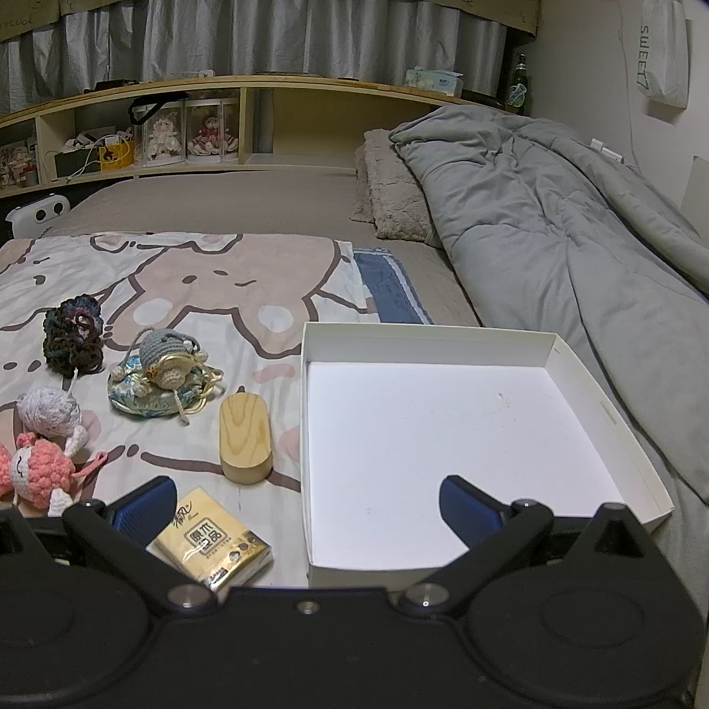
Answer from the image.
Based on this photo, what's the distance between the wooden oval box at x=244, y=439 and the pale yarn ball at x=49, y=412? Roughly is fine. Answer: 18 cm.
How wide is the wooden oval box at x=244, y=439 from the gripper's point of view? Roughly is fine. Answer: 5 cm.
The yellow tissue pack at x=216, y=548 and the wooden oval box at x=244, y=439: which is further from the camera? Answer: The wooden oval box.
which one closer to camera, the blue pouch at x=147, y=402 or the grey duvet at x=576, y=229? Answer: The blue pouch.
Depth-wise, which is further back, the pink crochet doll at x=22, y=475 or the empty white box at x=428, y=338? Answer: The empty white box.
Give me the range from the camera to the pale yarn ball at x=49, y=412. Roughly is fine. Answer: 30 cm.
